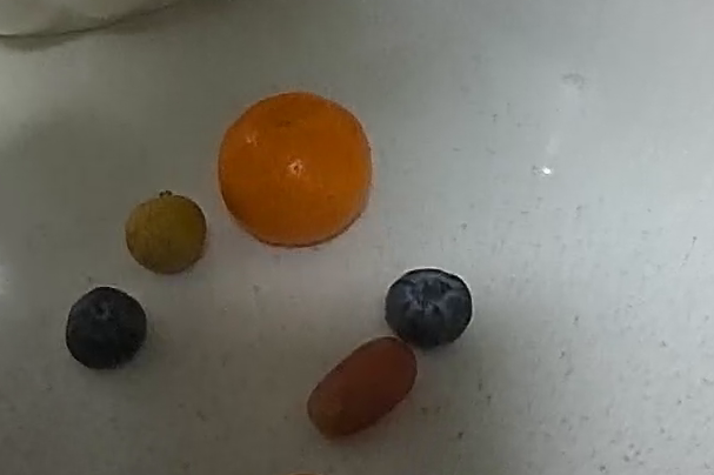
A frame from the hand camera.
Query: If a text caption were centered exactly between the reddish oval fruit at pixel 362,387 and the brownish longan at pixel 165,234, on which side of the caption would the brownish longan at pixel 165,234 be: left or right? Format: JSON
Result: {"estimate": "left"}
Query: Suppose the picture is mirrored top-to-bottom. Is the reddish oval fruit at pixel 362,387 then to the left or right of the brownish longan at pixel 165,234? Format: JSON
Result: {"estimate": "right"}
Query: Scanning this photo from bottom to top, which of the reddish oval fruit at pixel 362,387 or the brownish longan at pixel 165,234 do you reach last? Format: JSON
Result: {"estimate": "the brownish longan"}
